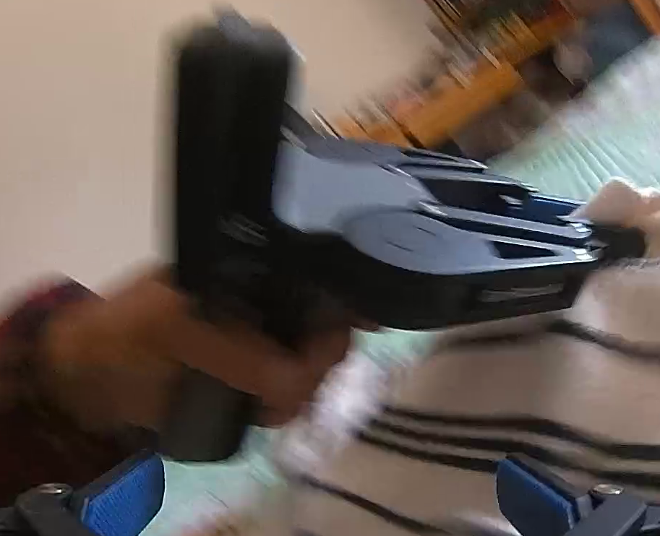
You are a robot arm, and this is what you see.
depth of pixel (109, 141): 1.9m
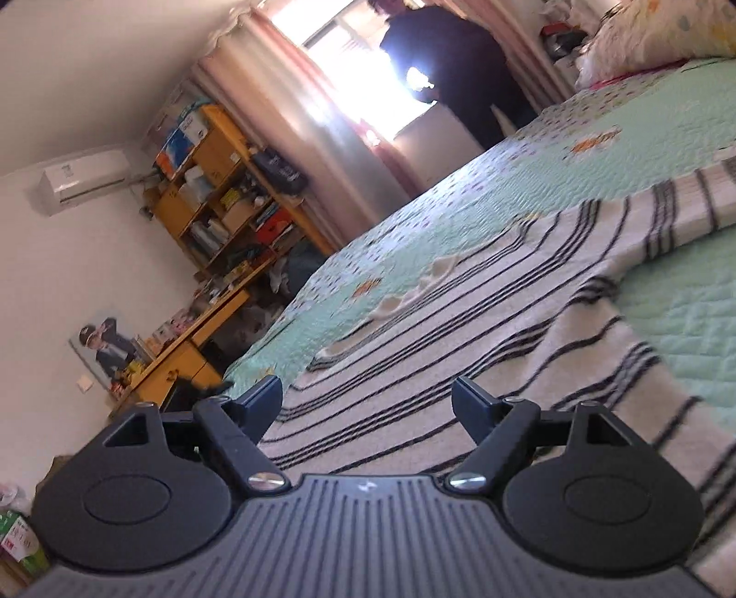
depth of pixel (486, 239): 0.5m
